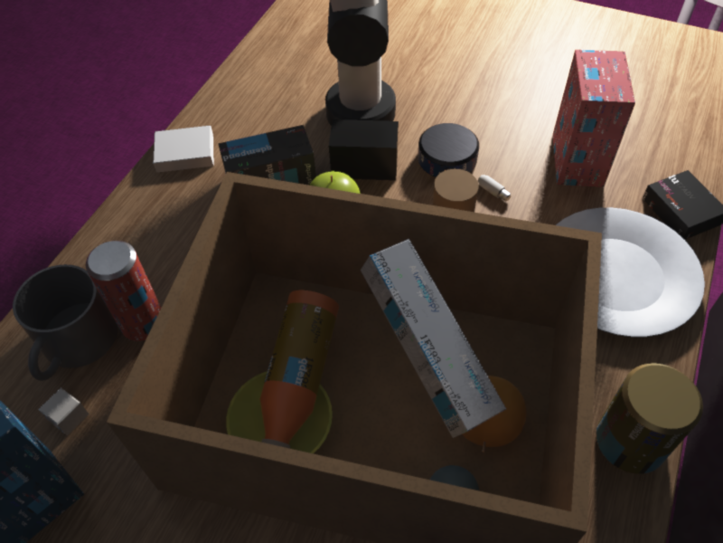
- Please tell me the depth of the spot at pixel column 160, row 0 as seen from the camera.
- 99.3in from the camera.
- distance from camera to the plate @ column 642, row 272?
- I'd say 34.6in.
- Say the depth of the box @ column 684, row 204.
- 35.9in.
